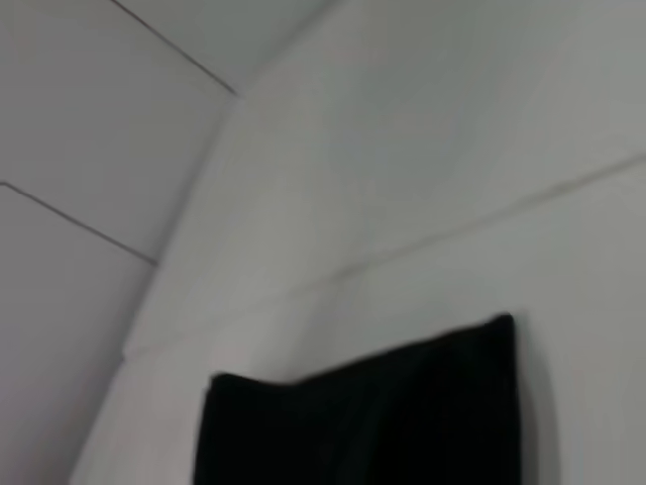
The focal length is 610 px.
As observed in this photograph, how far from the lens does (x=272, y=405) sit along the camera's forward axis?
487mm

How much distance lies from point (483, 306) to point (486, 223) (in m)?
0.068

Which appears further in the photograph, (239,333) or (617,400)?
(239,333)

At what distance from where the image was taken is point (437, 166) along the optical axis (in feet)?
1.692

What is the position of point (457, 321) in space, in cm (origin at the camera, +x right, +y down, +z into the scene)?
(8.5, 5.1, 40.4)

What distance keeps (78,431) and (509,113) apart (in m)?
0.741

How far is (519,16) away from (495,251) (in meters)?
0.249

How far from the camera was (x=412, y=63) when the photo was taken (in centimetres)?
65.4

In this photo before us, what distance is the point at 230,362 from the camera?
24.12 inches

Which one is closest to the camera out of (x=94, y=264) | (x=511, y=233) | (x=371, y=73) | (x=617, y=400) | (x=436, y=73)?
(x=617, y=400)

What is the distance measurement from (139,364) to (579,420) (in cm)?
61.6

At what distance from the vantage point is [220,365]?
0.626m

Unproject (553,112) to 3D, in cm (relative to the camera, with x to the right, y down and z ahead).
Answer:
(16.1, -9.4, 44.2)

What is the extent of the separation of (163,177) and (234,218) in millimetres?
319

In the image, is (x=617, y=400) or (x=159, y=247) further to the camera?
(x=159, y=247)

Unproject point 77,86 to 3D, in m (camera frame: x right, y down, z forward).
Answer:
(-0.415, -0.260, 1.015)

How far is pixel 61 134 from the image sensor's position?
97.8cm

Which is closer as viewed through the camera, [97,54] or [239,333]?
[239,333]

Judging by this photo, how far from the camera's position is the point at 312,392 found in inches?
18.46

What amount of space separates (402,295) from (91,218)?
67.5 centimetres

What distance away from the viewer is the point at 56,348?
2.929ft

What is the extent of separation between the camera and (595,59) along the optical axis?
1.438 feet

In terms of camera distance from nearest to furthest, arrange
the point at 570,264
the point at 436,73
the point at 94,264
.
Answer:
the point at 570,264
the point at 436,73
the point at 94,264
